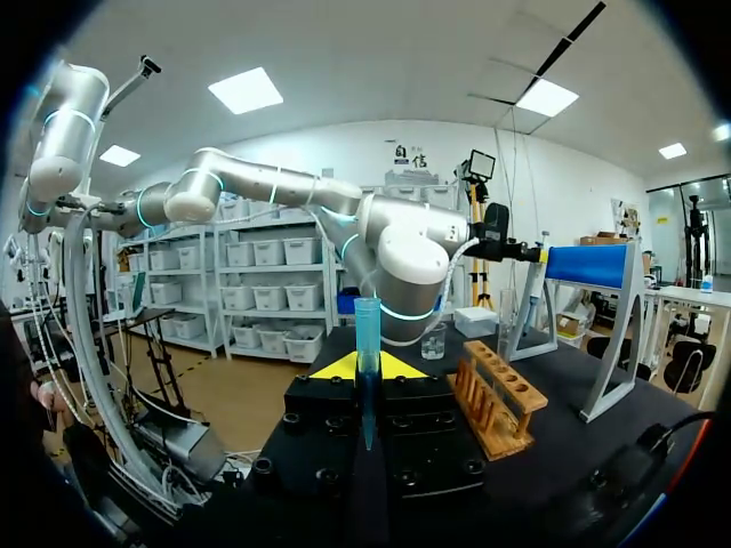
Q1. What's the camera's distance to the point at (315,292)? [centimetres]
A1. The point at (315,292) sits about 211.8 centimetres away.

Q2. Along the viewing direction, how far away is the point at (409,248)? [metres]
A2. Approximately 0.327 metres.

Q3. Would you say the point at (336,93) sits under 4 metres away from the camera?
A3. Yes

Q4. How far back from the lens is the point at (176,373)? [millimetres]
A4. The camera is 1552 millimetres from the point at (176,373).

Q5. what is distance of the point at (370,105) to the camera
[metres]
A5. Around 2.187 metres.

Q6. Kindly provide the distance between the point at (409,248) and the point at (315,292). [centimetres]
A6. The distance is about 188.9 centimetres.

